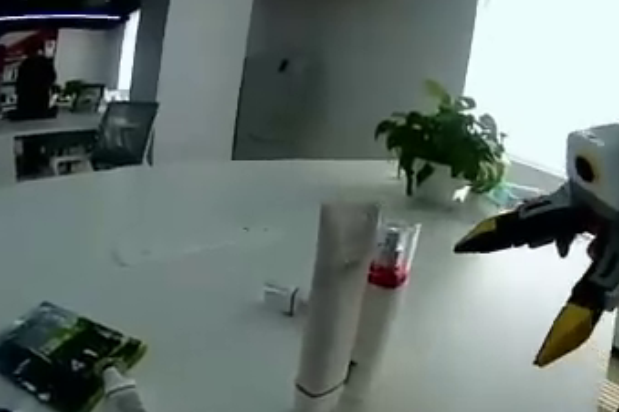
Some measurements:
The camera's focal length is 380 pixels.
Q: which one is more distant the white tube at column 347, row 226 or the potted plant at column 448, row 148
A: the potted plant
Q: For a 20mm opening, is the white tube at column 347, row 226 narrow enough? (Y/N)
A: N
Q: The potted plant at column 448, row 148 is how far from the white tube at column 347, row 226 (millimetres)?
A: 868mm
